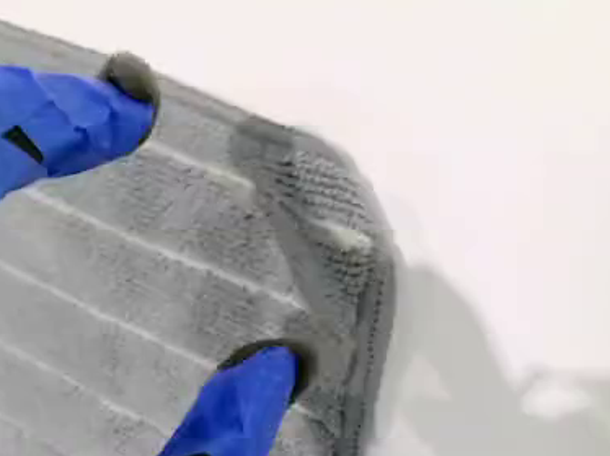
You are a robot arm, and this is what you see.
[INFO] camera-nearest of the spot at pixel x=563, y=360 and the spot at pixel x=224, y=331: spot at pixel x=563, y=360
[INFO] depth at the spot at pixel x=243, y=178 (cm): 17.2
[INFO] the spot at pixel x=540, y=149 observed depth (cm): 14.5
